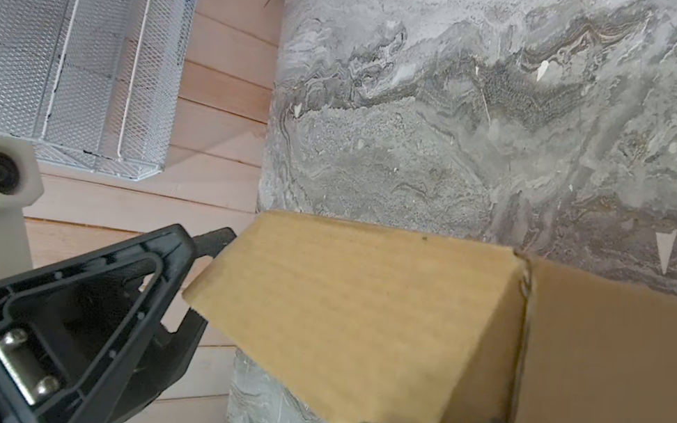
Quick one: the spot at pixel column 317, row 97 nearer the lens than the box located at column 624, row 372? Write 1 for yes and 0 for no.

0

How far would I have to move to get from the spot at pixel column 161, row 92 to the box located at column 624, row 372 in a straight line? Tell me briefly.

Approximately 58.4 centimeters.

How much extra distance from the camera does the spot at pixel column 130, row 210 have compared with the spot at pixel column 521, row 312? Tell me briefly.

About 60.2 centimeters.

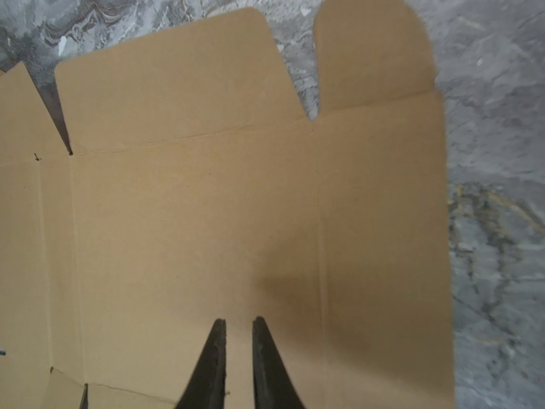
Quick one: the spot at pixel column 63, row 322 nearer the lens than the spot at pixel column 249, row 59? Write 1 for yes and 0 for no.

0

How far would I have to move to get from the paper box located at column 192, row 219 to the spot at pixel column 63, row 322 in a straight line? Tell me briefly.

Approximately 13.2 centimeters.

How much extra distance from the camera does the spot at pixel column 125, row 363 have compared with the spot at pixel column 369, row 288? Tell me briefly.

About 2.6 centimeters.

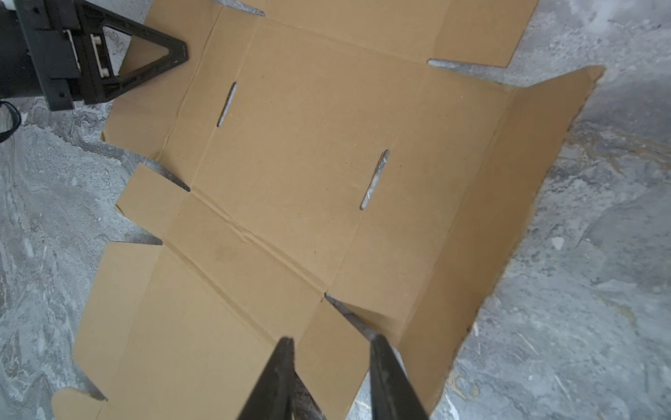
Quick one: the sheet located at column 307, row 107 nearer the lens than the spot at pixel column 69, row 294? Write 1 for yes and 0 for no.

1

How far would I have to move to get from the spot at pixel column 88, row 237 to the sheet located at column 307, row 107 in a straight line? Tell me briefly.

Approximately 28.2 centimeters.

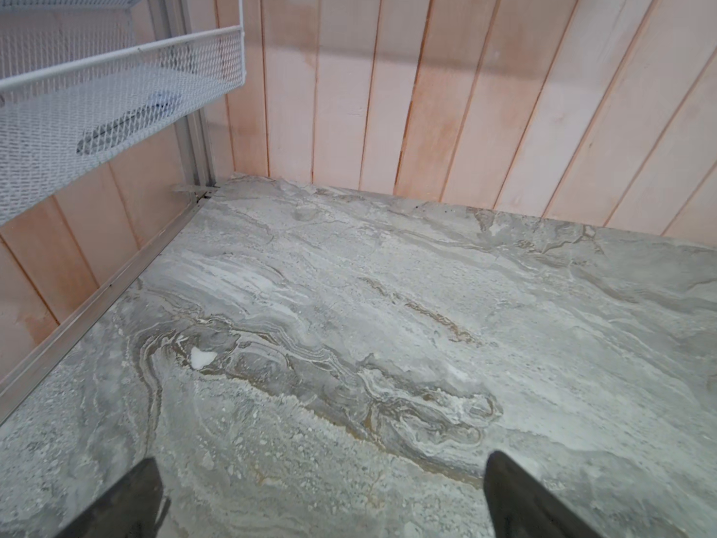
Quick one: the spot at pixel column 192, row 93 nearer the lens than the spot at pixel column 478, row 464? Write 1 for yes and 0 for no.

0

How far would I have to move to get from the spot at pixel column 543, row 231 to the spot at pixel column 123, row 216 in a straight line? Tell me briefly.

Approximately 51.4 centimeters.

